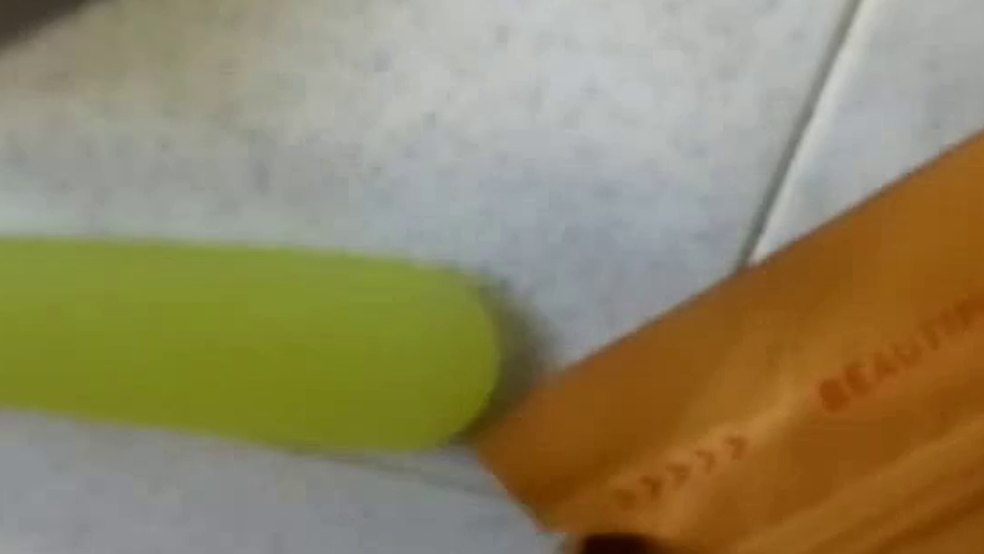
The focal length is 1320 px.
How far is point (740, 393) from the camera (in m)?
0.147
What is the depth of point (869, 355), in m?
0.146
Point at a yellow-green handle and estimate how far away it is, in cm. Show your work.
Pixel: (276, 346)
Edge pixels: (3, 405), (18, 240)
Span in the image = √((18 - 3)² + (405 - 240)²) = 166 px
Actual span ≈ 1.7 cm
Depth = focal length × actual span / span in the image = 1320 × 1.7 / 166 = 13.5 cm
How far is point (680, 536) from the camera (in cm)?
15.3
